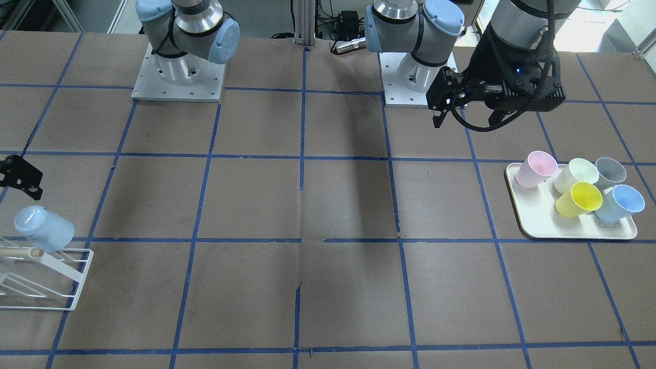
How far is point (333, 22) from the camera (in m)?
2.231
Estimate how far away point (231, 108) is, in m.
1.043
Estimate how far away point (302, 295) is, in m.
0.789
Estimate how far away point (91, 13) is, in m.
2.489
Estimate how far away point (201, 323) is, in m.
0.748
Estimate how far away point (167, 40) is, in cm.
92.4
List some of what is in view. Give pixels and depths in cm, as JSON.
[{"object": "blue plastic cup on tray", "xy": [618, 205], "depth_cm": 86.0}, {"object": "pale green plastic cup", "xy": [581, 170], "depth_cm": 92.3}, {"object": "cream plastic tray", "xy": [537, 215], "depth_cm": 91.1}, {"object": "grey plastic cup", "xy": [611, 173], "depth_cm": 92.6}, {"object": "pink plastic cup", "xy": [538, 165], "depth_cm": 94.0}, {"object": "yellow plastic cup", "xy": [583, 197], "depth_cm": 89.3}]
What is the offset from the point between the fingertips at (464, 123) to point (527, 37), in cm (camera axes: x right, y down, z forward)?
0.2, -6.2, -17.8
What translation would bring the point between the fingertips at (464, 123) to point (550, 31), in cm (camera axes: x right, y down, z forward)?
1.8, -6.3, -19.2
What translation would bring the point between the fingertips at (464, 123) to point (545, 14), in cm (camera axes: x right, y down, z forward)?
0.7, -7.5, -20.2
